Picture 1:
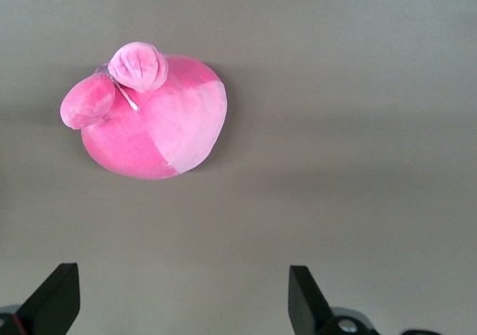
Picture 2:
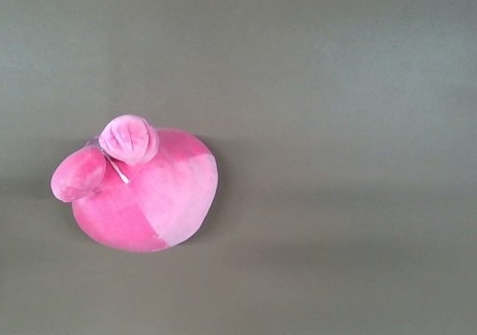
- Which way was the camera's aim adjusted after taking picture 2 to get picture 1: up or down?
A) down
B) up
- A
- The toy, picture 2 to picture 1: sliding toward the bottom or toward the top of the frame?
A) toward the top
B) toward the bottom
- A
